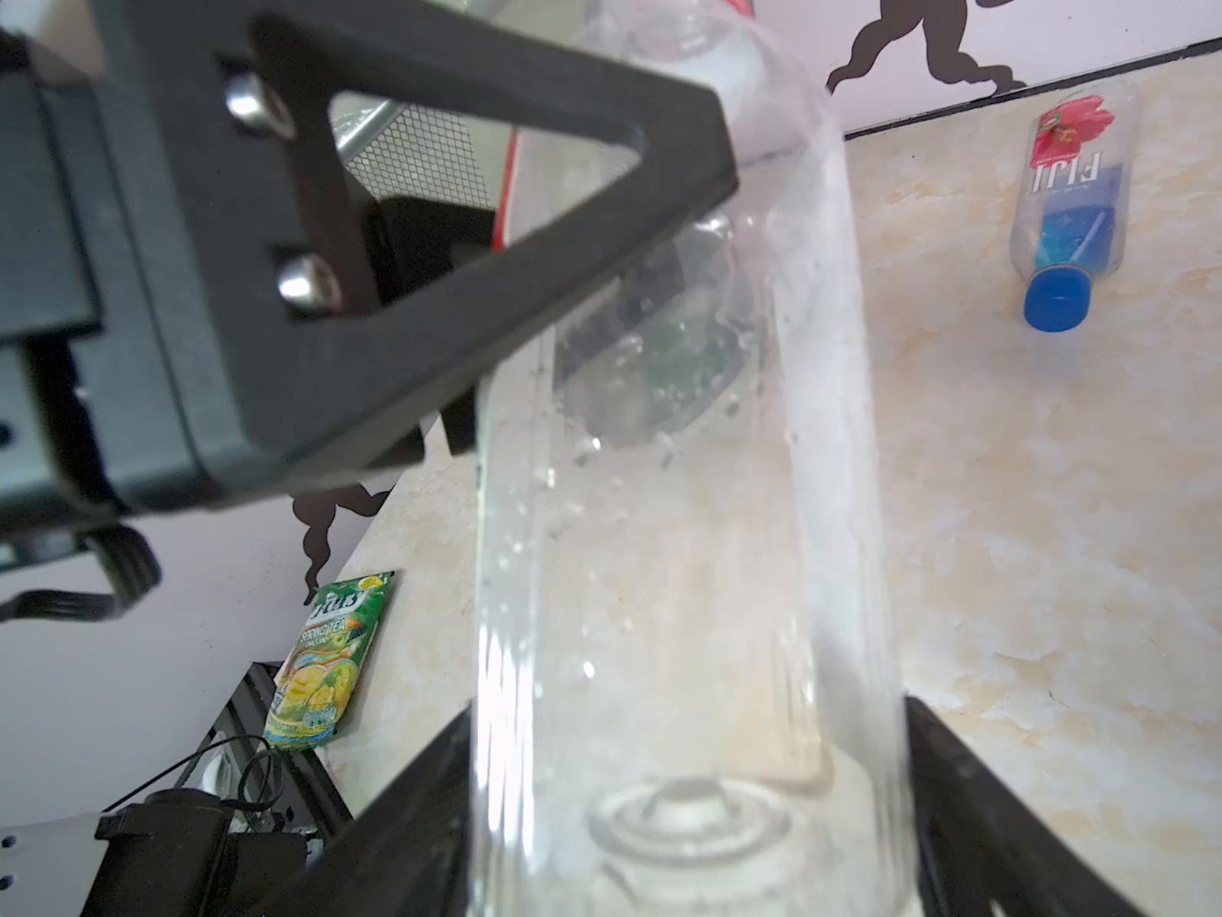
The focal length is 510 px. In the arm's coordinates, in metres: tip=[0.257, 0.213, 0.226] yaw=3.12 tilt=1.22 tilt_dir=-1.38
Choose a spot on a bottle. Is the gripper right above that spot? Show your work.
Bottle: pixel (1068, 237)
Where the gripper would land: (917, 822)
Offset right in the image ≈ 0.164 m
Offset up in the image ≈ 0.242 m
Image right, in the arm's axes = (cos(yaw), sin(yaw)) = (cos(3.12), sin(3.12)) = (-1.000, 0.022)
Image up, in the arm's axes = (-sin(yaw), cos(yaw)) = (-0.022, -1.000)
Move = offset right * image right + offset up * image up = 0.164 * (-1.000, 0.022) + 0.242 * (-0.022, -1.000) = (-0.169, -0.238) m
New position = tip + move = (0.257, 0.213) + (-0.169, -0.238) = (0.088, -0.025) m
Length of the move = sqrt((-0.169)^2 + (-0.238)^2) = 0.292 m
Lined up (within 0.02 m)? 0.292 >= 0.02, so no
